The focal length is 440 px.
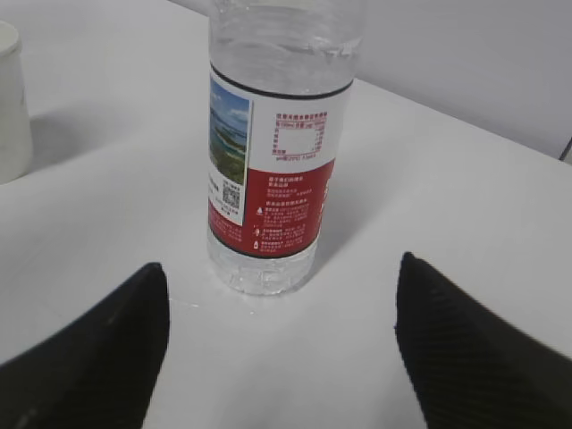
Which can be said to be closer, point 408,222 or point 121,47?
point 408,222

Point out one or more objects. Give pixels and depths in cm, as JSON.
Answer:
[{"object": "bottle", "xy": [278, 152], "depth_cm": 18.5}]

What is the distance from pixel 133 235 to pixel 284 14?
0.564 ft

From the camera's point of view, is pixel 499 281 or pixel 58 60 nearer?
pixel 499 281

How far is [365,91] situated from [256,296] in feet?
1.01

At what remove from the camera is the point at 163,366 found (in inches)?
8.29

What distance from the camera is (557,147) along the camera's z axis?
42.0 centimetres

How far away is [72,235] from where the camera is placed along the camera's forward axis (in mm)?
269

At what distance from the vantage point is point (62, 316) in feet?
0.74

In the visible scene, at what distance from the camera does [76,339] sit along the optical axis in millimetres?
81

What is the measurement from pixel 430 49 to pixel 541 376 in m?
0.43

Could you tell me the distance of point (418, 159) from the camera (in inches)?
15.17

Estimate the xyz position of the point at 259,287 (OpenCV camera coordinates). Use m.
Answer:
(-0.016, 0.049, 0.241)

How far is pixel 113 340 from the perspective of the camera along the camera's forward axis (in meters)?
0.08

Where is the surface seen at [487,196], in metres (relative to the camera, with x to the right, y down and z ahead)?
(0.160, -0.002, 0.354)

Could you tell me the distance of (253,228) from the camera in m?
0.21

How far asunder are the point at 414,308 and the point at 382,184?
0.817 feet
